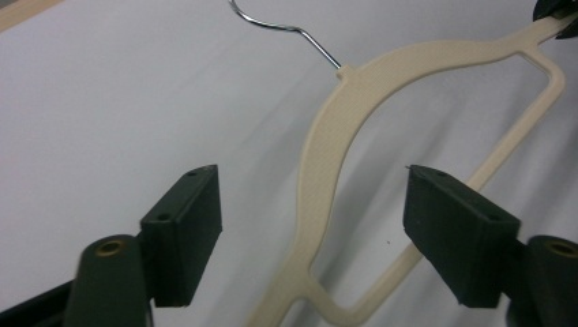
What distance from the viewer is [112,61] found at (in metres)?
0.239

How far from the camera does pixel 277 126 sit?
7.72 inches

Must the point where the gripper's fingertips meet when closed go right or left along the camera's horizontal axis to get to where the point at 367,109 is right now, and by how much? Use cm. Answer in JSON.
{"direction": "right", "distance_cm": 2.1}

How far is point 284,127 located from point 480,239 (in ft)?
0.468

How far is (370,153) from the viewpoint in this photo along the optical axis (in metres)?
0.182

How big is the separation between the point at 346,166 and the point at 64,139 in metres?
0.187

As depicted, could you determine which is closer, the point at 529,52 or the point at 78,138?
the point at 529,52

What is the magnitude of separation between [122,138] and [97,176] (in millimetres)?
30

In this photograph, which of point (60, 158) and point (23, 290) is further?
point (60, 158)

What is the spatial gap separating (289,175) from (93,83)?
173mm

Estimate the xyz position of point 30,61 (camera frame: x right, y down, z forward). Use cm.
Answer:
(-21.3, -8.3, 24.2)

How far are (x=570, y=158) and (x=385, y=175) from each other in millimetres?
113

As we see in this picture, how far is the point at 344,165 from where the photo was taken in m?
0.178

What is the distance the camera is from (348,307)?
0.445ft

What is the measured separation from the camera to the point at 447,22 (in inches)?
9.89

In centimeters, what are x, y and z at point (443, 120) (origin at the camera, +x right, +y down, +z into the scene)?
(10.3, -2.8, 19.4)

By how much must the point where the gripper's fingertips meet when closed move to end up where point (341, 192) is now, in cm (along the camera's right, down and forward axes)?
(2.0, 1.0, 5.6)

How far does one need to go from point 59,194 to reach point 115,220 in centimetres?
4.3

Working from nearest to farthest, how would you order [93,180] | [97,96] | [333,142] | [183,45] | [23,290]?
1. [333,142]
2. [23,290]
3. [93,180]
4. [97,96]
5. [183,45]

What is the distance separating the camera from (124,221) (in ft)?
0.533

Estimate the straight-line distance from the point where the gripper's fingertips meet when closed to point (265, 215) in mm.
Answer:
59

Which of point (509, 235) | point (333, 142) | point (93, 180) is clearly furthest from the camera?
point (93, 180)

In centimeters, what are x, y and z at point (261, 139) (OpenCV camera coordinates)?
(-1.7, -1.5, 19.0)

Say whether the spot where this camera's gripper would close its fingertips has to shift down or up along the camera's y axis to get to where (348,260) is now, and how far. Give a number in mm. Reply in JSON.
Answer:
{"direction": "down", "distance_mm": 43}

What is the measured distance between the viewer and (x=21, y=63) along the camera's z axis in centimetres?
24.2

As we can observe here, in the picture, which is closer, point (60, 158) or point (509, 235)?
point (509, 235)

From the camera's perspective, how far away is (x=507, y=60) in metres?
0.222
